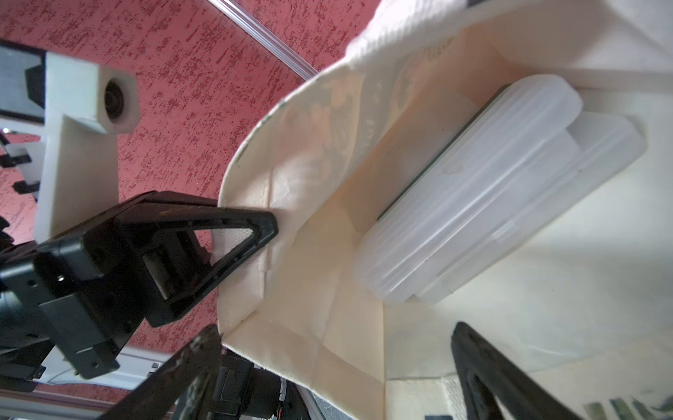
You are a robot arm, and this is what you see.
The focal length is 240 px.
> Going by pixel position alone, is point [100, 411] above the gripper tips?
no
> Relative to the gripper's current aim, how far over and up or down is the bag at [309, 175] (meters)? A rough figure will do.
left: 0.02 meters; up: 0.04 meters
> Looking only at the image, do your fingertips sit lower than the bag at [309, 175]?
yes
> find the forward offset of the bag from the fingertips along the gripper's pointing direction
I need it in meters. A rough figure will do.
0.08 meters
